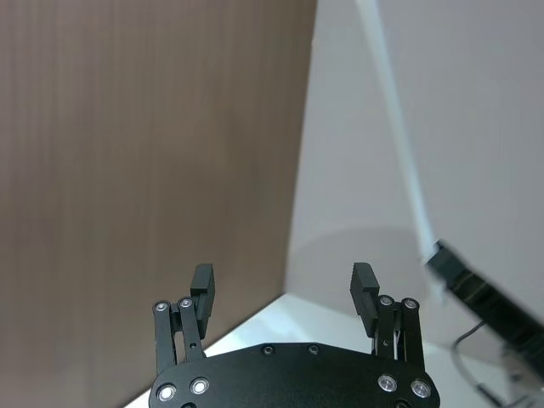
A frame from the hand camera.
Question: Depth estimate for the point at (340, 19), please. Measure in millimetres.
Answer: 692 millimetres.

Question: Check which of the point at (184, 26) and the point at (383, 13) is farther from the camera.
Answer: The point at (383, 13).

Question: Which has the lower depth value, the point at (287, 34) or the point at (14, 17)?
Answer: The point at (14, 17).

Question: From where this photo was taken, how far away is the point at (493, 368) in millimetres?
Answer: 648 millimetres.

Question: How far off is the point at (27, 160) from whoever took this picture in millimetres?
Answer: 315 millimetres.

